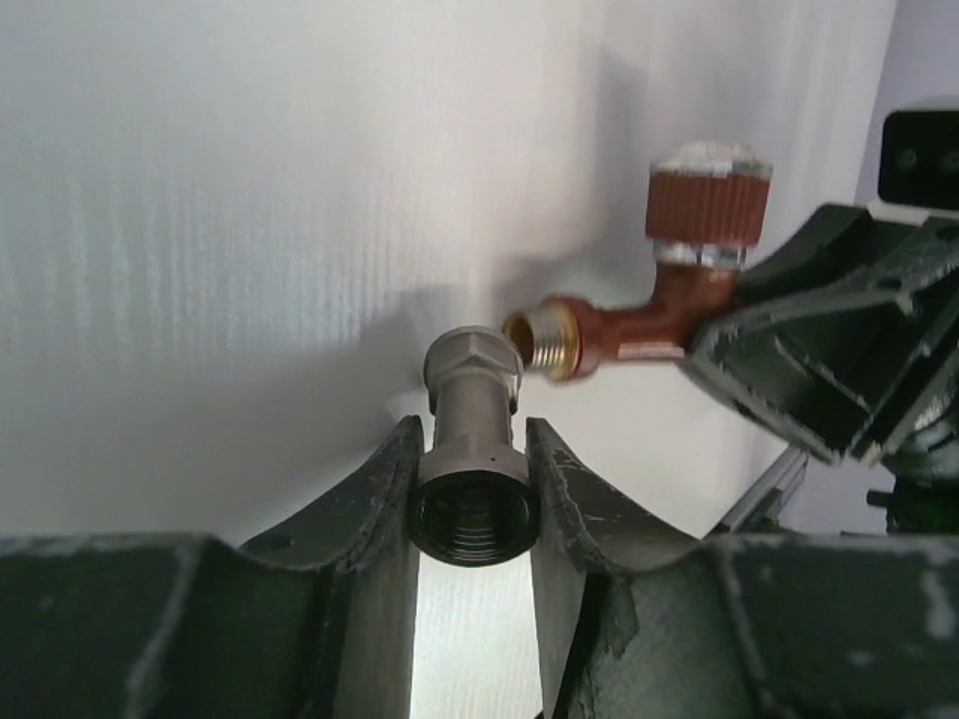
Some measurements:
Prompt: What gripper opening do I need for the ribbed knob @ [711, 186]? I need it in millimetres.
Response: 35

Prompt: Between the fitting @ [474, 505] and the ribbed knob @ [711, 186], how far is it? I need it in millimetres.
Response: 123

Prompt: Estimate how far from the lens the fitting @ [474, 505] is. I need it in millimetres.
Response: 117

